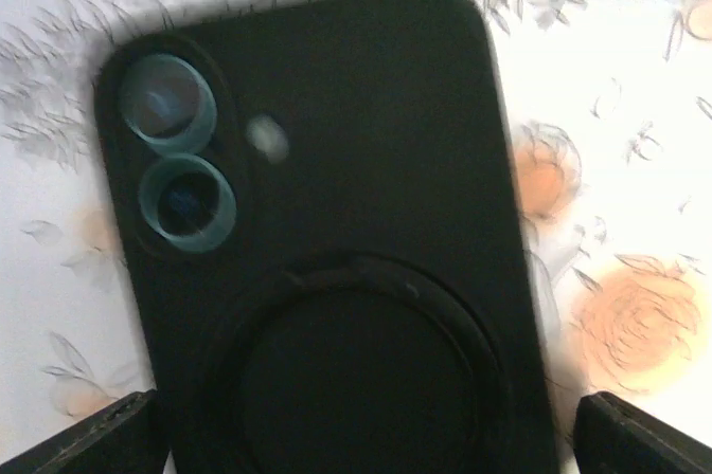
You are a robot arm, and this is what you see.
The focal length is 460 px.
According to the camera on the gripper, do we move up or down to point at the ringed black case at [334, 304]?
Shift up, then it points at the ringed black case.
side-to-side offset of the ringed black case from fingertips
Best guess: 0.007 metres left.
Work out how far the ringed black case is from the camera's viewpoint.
That's 0.088 metres.
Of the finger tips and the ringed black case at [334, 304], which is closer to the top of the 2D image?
The ringed black case at [334, 304] is nearer the top of the 2D image than the finger tips.
